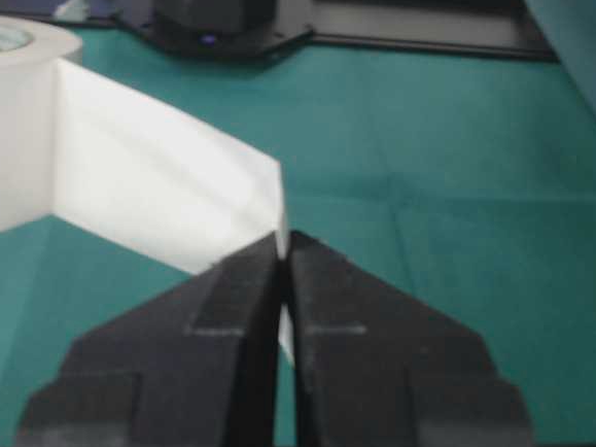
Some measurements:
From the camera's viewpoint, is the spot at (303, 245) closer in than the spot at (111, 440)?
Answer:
no
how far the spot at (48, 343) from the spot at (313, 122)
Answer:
around 25.8 cm
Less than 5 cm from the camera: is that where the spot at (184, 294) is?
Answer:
no
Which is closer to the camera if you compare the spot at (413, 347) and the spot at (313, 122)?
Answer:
the spot at (413, 347)
